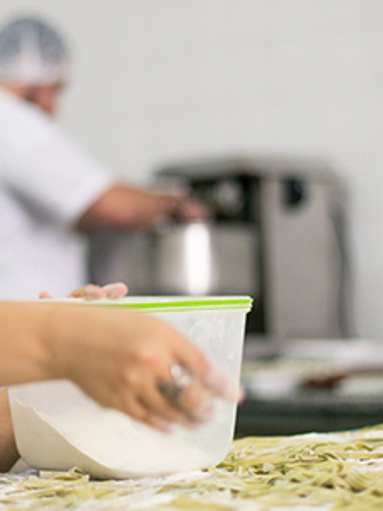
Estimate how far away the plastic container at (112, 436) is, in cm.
85.2
